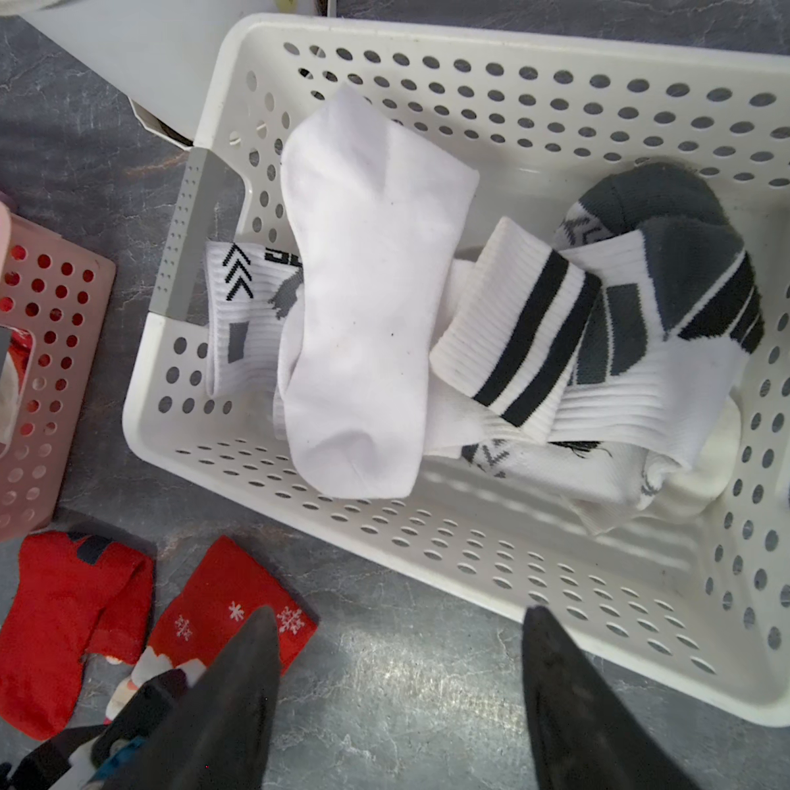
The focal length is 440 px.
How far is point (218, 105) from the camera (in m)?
0.21
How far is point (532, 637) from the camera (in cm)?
8.8
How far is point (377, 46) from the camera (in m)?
0.20
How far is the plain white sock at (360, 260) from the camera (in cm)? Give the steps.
Actual size ≈ 16.1 cm
Edge pixels: (315, 488), (389, 120)
Size in pixels = √((389 − 315)² + (488 − 120)²) = 375 px
Depth = focal length × actual size ÷ size in pixels = 440 × 16.1 ÷ 375 = 18.9 cm
